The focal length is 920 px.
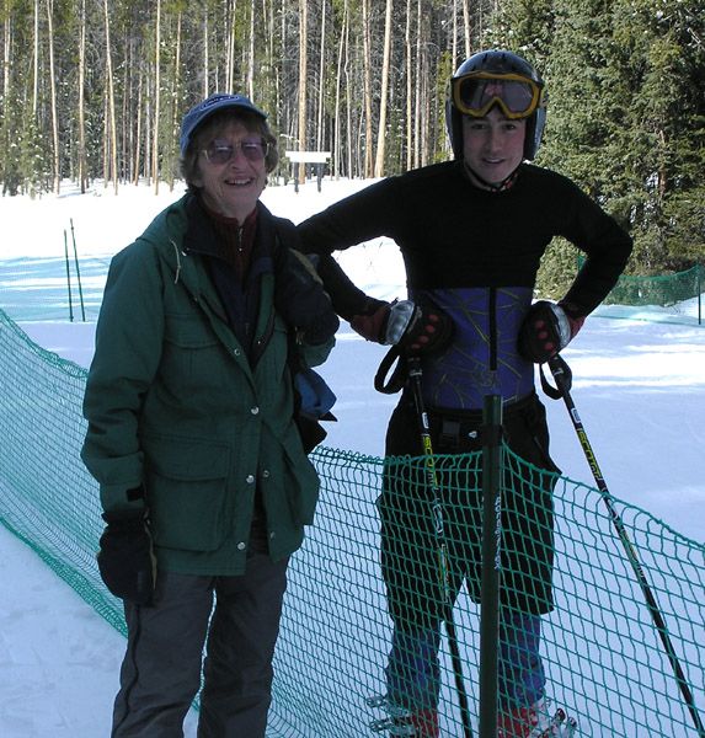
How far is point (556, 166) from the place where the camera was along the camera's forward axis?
18828 mm

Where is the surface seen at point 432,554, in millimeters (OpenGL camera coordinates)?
(240, -555, -2766)

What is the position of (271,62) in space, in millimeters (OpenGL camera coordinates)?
(-3800, 14365, -43188)

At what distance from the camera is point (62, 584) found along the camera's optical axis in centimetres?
452

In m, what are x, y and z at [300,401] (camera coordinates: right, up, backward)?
(-0.14, -0.09, -2.46)

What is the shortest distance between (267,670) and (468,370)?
106 cm

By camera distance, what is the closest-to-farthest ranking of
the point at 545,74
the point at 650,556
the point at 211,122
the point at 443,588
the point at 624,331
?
1. the point at 211,122
2. the point at 443,588
3. the point at 650,556
4. the point at 624,331
5. the point at 545,74

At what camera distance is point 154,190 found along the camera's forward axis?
42406mm

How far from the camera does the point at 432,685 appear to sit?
288 centimetres

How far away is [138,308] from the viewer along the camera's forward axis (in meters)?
2.12

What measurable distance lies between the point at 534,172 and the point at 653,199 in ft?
51.2

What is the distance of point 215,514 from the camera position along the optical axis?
2.29 meters

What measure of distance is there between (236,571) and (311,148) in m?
54.8

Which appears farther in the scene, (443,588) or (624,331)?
(624,331)

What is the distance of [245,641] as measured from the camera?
8.12ft

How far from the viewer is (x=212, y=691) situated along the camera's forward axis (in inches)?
101

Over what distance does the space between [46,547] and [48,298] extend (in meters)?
13.2

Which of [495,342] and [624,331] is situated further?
[624,331]

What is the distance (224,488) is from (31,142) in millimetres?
45760

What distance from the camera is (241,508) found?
7.58 feet

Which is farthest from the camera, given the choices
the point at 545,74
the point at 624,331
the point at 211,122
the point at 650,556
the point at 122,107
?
the point at 122,107

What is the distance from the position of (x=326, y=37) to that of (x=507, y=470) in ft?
160
